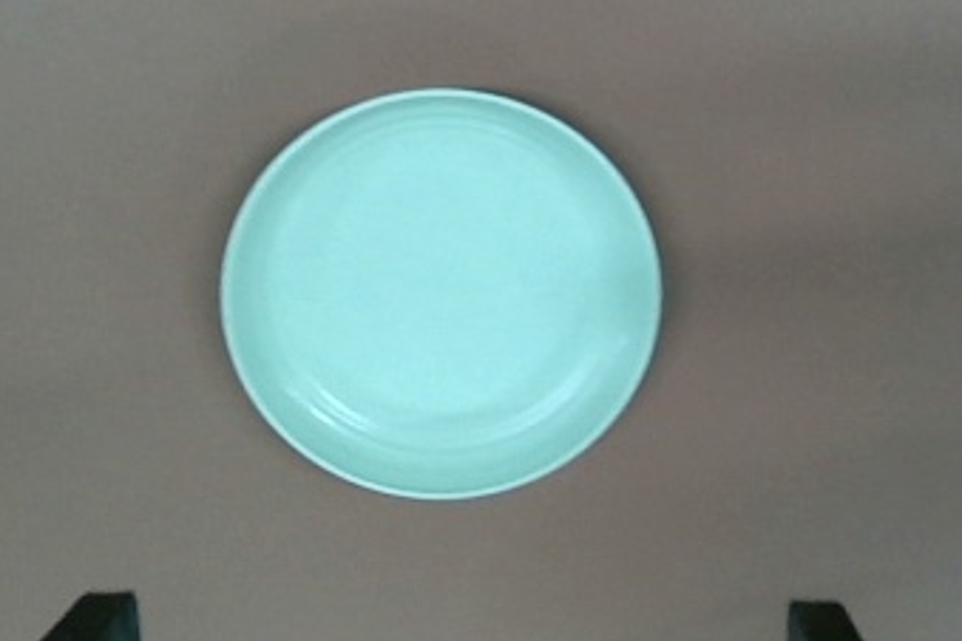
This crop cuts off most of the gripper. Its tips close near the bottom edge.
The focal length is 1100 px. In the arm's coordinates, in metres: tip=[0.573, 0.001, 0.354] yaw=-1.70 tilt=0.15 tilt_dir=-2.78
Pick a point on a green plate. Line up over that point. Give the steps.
Green plate: pixel (446, 290)
Where the gripper would land: (457, 166)
Offset right in the picture ≈ -0.006 m
Offset up in the picture ≈ -0.060 m
Picture right, in the arm's axes = (cos(yaw), sin(yaw)) = (cos(-1.70), sin(-1.70)) = (-0.129, -0.992)
Picture up, in the arm's axes = (-sin(yaw), cos(yaw)) = (0.992, -0.129)
Move = offset right * picture right + offset up * picture up = -0.006 * (-0.129, -0.992) + (-0.060) * (0.992, -0.129) = (-0.059, 0.014) m
New position = tip + move = (0.573, 0.001) + (-0.059, 0.014) = (0.514, 0.015) m
Length of the move = sqrt((-0.059)^2 + 0.014^2) = 0.061 m
Lined up already (within 0.02 m)? 0.061 >= 0.02, so no
